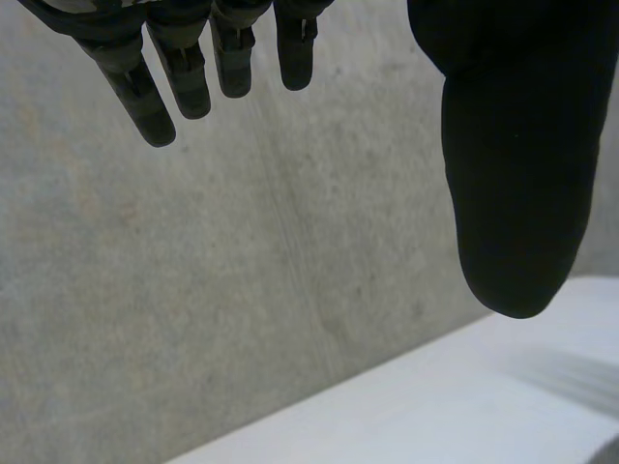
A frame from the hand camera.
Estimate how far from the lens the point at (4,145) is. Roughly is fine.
56cm
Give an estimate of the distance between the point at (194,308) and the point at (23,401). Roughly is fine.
27cm
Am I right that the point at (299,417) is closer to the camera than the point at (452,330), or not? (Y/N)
Y
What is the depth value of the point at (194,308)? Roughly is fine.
64cm
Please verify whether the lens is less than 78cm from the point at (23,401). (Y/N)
Y
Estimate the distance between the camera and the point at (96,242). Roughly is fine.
60cm
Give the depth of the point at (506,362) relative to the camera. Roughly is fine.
62cm
